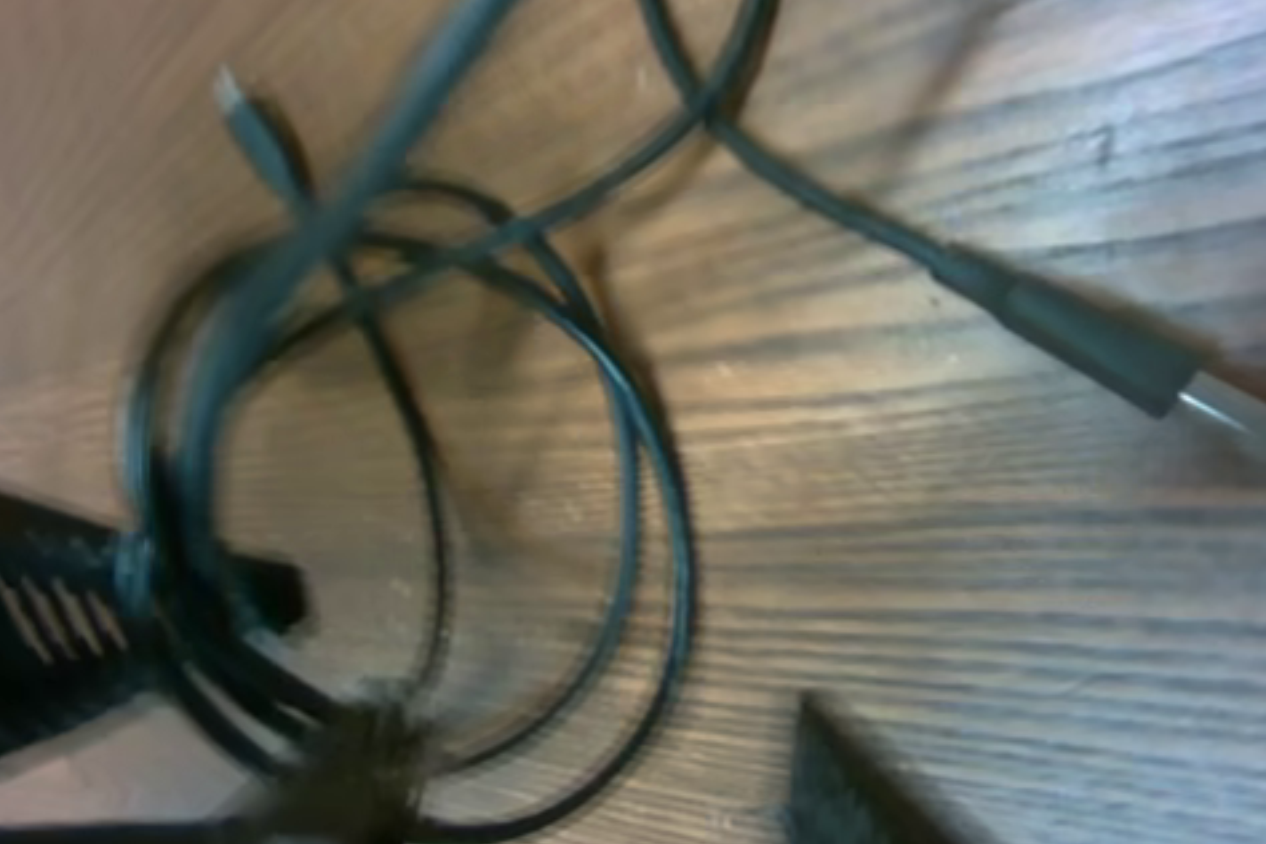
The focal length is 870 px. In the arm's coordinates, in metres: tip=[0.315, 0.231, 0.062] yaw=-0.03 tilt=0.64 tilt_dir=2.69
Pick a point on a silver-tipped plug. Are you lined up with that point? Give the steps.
Silver-tipped plug: pixel (1264, 428)
Spot straight below the gripper: (840, 550)
Error right in the picture ~ 0.057 m
Error up in the picture ~ 0.029 m
Picture right, in the arm's axes = (cos(yaw), sin(yaw)) = (cos(-0.03), sin(-0.03)) = (1.000, -0.030)
Picture up, in the arm's axes = (-sin(yaw), cos(yaw)) = (0.030, 1.000)
Move = error right * picture right + error up * picture up = 0.057 * (1.000, -0.030) + 0.029 * (0.030, 1.000) = (0.058, 0.027) m
Target = tip + move = (0.315, 0.231) + (0.058, 0.027) = (0.373, 0.258) m
Distance to move = sqrt(0.058**2 + 0.027**2) = 0.064 m
Lined up (within 0.02 m)? 0.064 >= 0.02, so no
